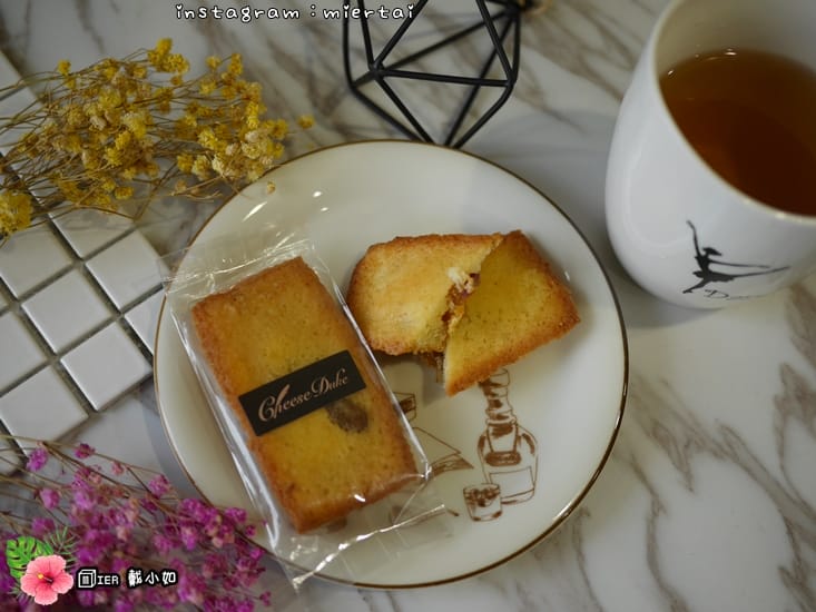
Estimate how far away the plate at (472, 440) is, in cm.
33.0
